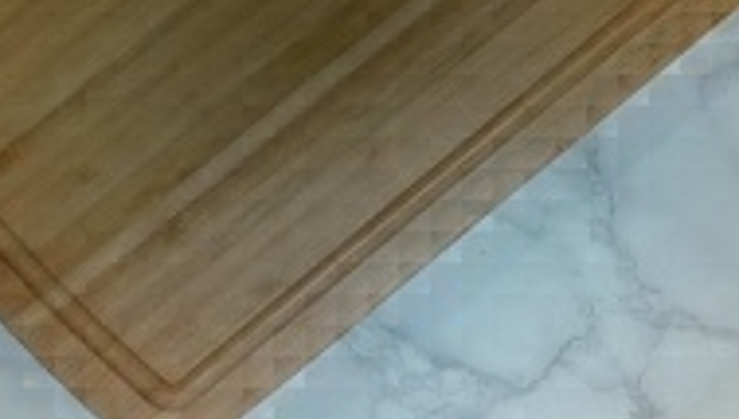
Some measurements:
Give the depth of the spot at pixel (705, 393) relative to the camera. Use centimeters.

43.6 centimeters

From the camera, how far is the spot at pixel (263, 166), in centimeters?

42.9 centimeters

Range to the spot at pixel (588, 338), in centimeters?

43.8 centimeters

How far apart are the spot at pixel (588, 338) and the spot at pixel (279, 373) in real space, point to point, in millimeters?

110 millimeters

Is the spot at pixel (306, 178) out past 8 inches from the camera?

yes

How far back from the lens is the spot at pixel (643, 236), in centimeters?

43.9 centimeters

